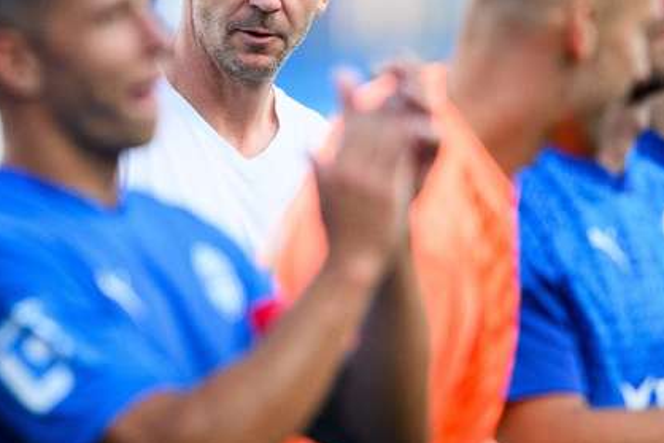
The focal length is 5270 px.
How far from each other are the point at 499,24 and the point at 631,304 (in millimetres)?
1122

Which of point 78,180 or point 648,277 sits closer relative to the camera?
point 78,180

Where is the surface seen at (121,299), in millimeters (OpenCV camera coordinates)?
(-277, 103, 6933)

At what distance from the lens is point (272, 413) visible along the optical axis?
6.52m

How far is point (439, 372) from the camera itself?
7918 millimetres

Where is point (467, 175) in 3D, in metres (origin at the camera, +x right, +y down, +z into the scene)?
(0.21, -0.07, 8.10)

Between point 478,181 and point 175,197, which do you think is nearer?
point 478,181

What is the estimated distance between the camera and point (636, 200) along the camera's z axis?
9.83 meters

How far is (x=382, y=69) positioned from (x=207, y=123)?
3.75m

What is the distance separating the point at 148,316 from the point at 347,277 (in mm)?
506

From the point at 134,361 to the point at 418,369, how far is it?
57 centimetres

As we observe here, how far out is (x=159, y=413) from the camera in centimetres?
661

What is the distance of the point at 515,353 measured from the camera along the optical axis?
29.8ft

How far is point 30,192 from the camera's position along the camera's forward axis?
709 centimetres

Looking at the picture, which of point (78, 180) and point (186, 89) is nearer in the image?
point (78, 180)

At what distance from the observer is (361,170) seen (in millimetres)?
6592

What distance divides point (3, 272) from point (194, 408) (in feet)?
1.35

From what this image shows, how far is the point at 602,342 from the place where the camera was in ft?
30.3

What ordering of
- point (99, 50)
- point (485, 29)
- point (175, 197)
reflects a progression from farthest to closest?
point (175, 197)
point (485, 29)
point (99, 50)

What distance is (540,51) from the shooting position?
835 cm

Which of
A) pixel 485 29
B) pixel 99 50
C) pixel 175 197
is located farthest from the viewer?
pixel 175 197

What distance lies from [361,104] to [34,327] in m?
0.51

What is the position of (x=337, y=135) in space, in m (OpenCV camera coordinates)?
(0.01, -0.11, 6.76)
